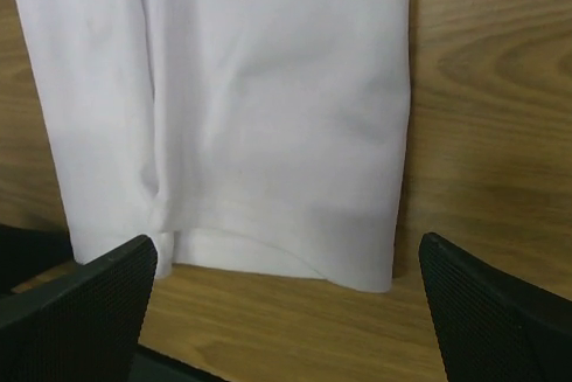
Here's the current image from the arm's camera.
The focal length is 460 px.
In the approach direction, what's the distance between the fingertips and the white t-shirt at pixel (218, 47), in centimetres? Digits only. 10.3
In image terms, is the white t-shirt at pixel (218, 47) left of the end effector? yep
